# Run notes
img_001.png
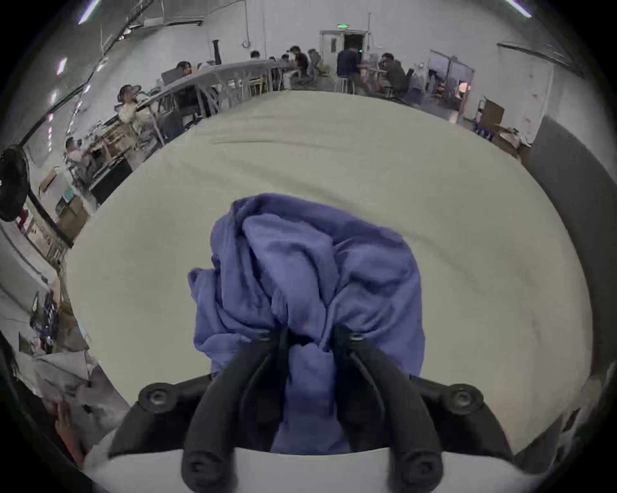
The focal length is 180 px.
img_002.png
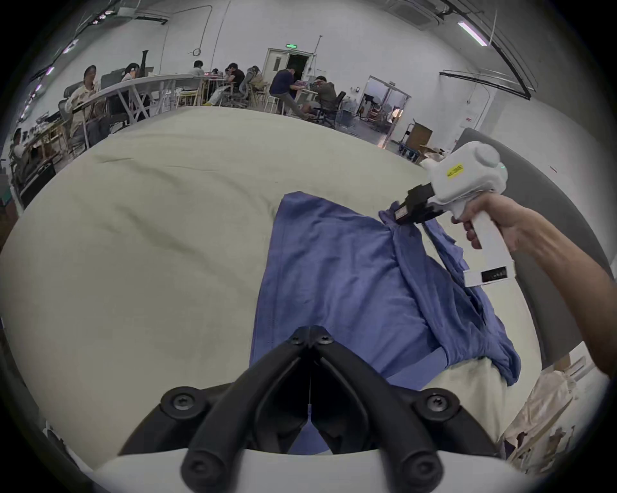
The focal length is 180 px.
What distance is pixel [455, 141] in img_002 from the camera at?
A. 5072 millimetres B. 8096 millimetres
A.
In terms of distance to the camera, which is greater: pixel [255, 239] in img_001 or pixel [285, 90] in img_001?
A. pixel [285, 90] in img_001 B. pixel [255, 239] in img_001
A.
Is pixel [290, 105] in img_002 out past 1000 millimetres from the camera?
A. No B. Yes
B.
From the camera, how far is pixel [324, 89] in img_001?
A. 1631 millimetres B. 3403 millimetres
B.
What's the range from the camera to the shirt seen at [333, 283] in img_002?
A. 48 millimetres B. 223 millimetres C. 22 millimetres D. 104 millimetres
B.
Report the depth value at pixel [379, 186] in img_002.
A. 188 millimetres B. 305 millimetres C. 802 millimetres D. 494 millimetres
D.
